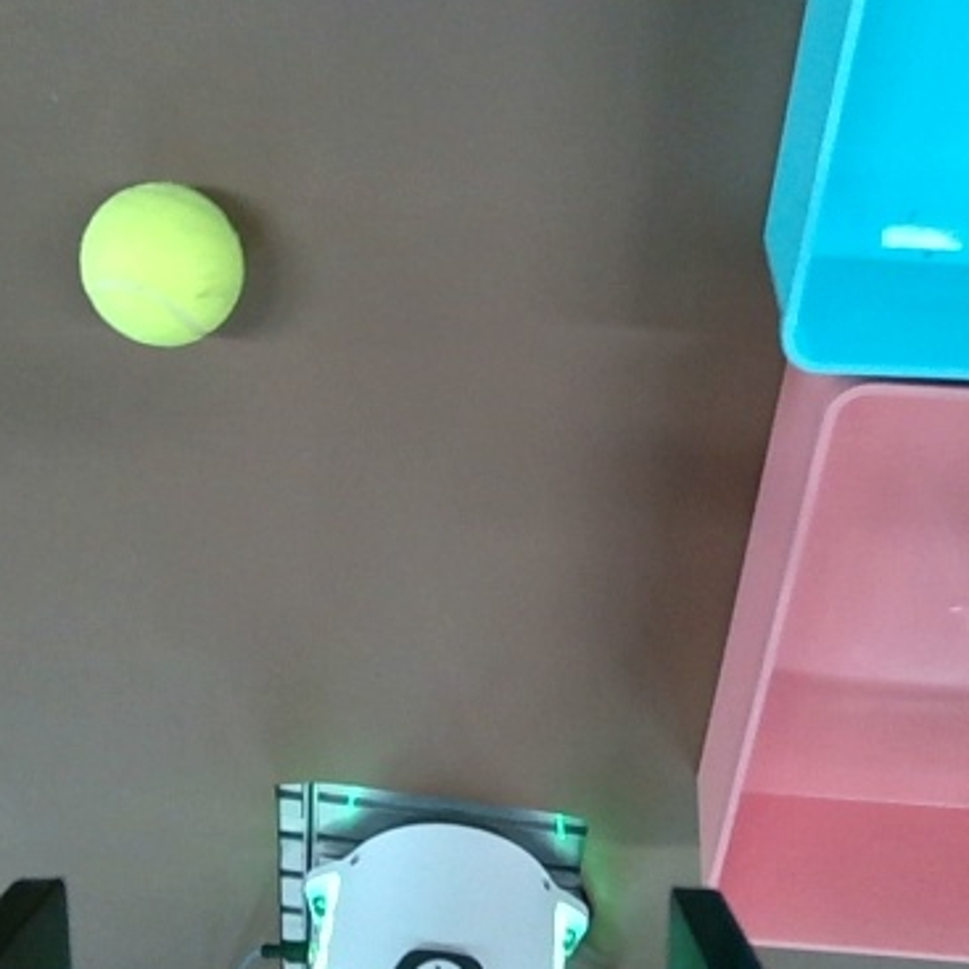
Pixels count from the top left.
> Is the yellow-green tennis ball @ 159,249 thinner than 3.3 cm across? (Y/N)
N
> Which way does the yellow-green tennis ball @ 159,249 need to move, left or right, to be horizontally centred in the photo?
right
